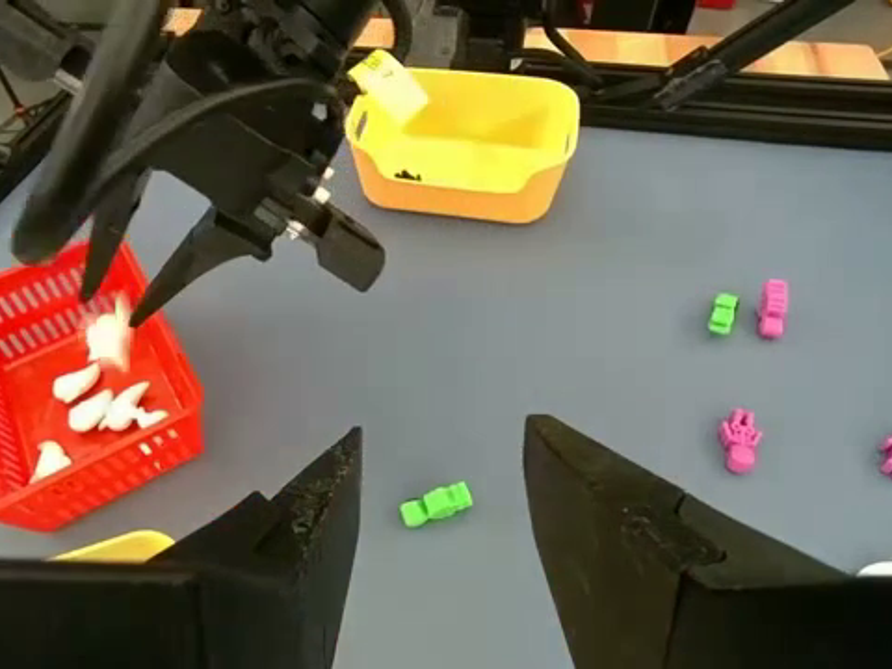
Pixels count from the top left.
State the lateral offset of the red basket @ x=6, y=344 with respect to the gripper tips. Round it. Left 0.23 metres
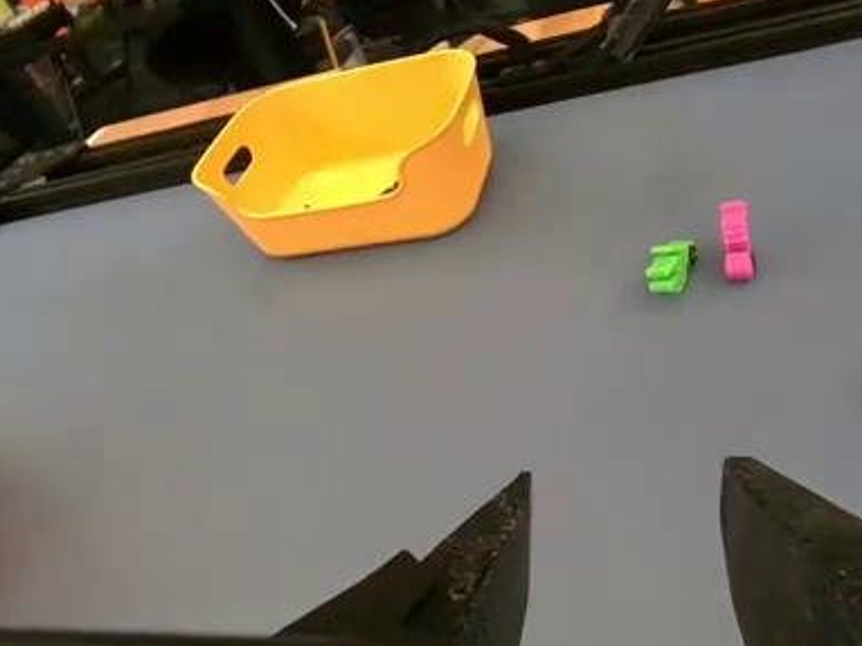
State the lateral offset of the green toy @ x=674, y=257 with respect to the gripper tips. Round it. Right 0.04 metres
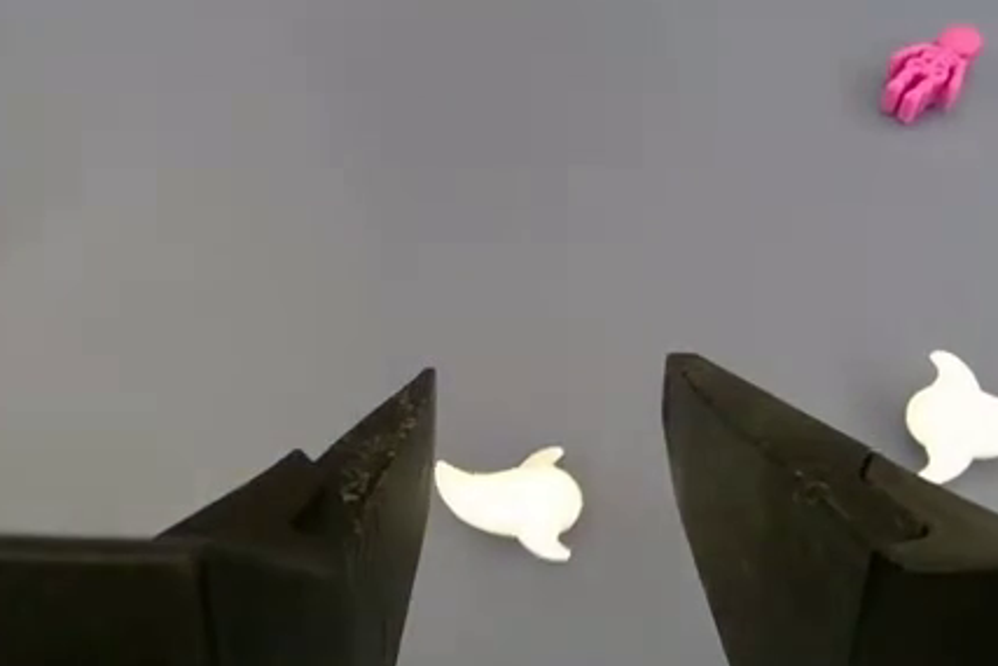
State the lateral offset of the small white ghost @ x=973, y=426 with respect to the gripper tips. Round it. Right 0.09 metres
